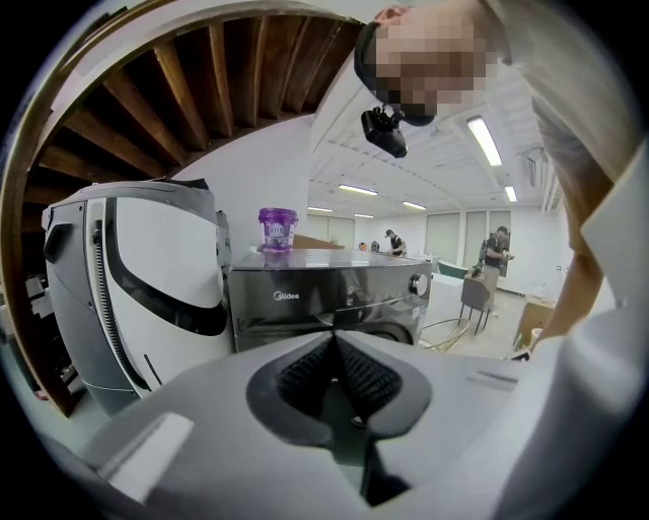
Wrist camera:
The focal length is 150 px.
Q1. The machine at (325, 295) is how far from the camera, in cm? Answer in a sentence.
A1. From the viewpoint of this photo, the machine at (325, 295) is 30 cm away.

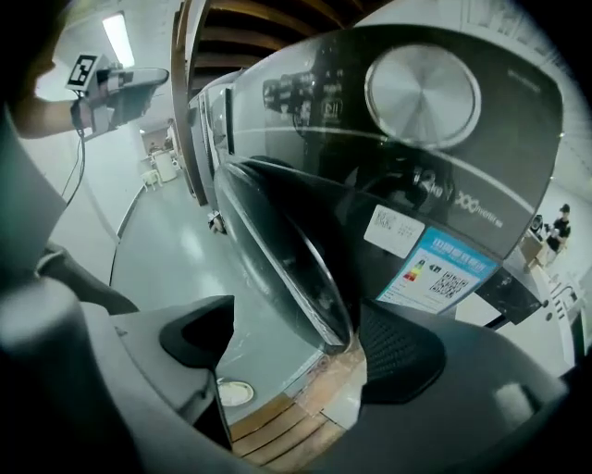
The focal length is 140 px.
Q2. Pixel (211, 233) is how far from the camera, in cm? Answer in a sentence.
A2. From the viewpoint of this photo, pixel (211, 233) is 115 cm away.

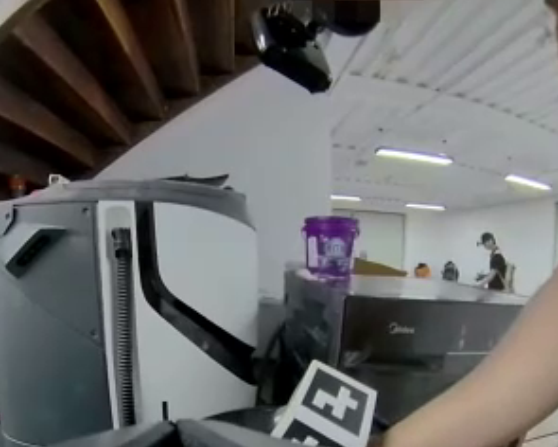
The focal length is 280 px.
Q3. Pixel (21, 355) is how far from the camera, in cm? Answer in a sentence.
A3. From the viewpoint of this photo, pixel (21, 355) is 38 cm away.

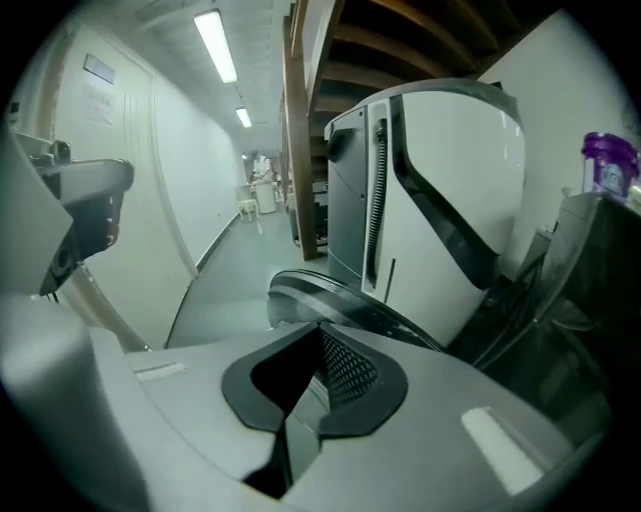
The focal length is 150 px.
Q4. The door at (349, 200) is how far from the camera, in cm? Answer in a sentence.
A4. From the viewpoint of this photo, the door at (349, 200) is 51 cm away.

